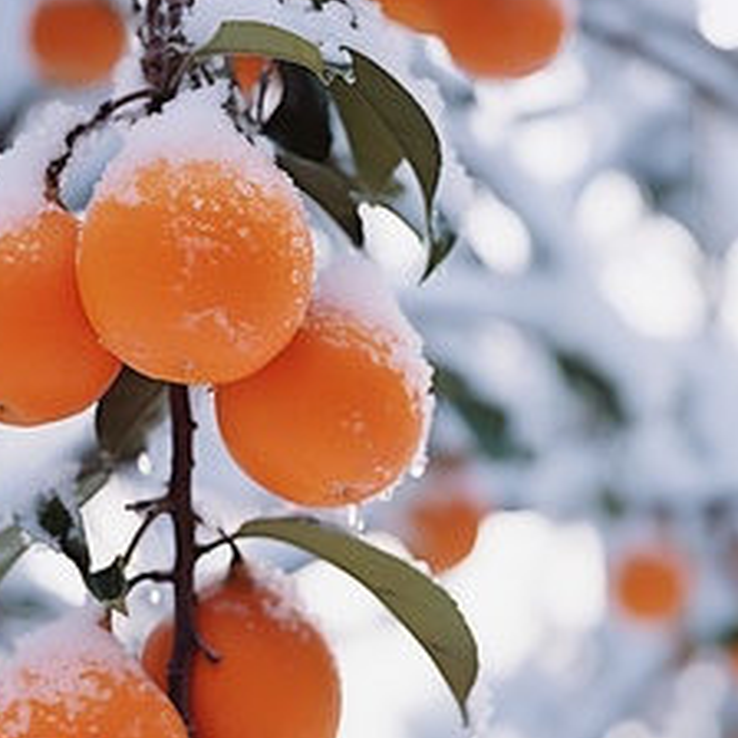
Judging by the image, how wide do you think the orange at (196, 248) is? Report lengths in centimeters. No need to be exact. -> 6
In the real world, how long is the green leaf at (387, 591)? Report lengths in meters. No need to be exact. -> 0.09
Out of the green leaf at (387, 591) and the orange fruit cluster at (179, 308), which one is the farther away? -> green leaf
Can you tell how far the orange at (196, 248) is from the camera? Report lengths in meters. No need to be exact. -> 0.73
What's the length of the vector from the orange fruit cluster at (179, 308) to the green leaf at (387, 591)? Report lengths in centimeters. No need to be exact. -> 17
